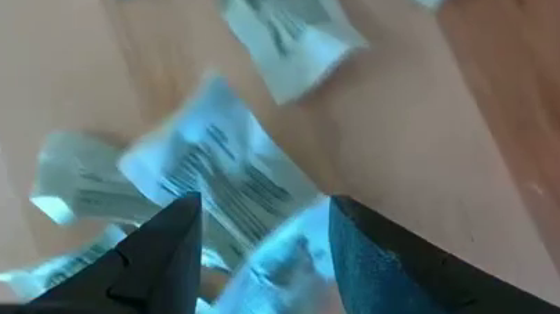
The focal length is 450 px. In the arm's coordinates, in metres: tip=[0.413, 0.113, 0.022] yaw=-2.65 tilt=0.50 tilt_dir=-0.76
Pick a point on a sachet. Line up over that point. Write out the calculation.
Sachet: at (268, 289)
Going straight down, the gripper lands at: (275, 217)
Offset right in the picture ≈ -0.002 m
Offset up in the picture ≈ -0.019 m
Picture right, in the arm's axes = (cos(yaw), sin(yaw)) = (cos(-2.65), sin(-2.65)) = (-0.882, -0.472)
Picture up, in the arm's axes = (-sin(yaw), cos(yaw)) = (0.472, -0.882)
Move = offset right × picture right + offset up × picture up = -0.002 × (-0.882, -0.472) + (-0.019) × (0.472, -0.882) = (-0.007, 0.018) m
Target = tip + move = (0.413, 0.113) + (-0.007, 0.018) = (0.406, 0.131) m
Distance to move = √((-0.007)² + 0.018²) = 0.019 m
Lined up to begin with (within 0.02 m)? 0.019 < 0.02, so yes
